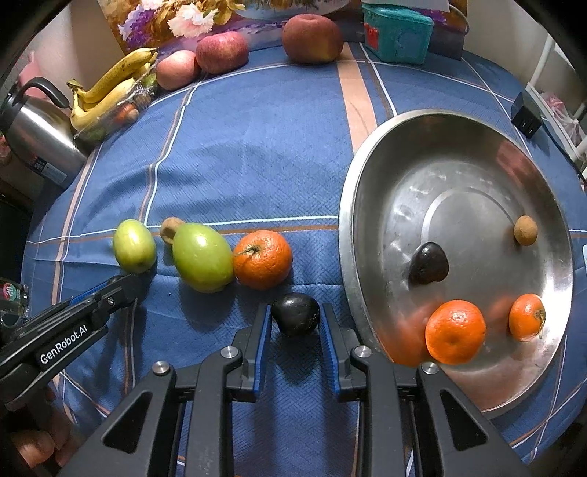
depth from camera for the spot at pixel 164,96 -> about 24.3 centimetres
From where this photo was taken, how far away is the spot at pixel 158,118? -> about 22.6 centimetres
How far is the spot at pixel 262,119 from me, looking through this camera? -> about 18.2 centimetres
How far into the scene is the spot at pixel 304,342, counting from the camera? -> about 13.2 centimetres
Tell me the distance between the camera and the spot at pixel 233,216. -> about 16.2 centimetres
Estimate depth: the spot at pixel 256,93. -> about 19.8 centimetres
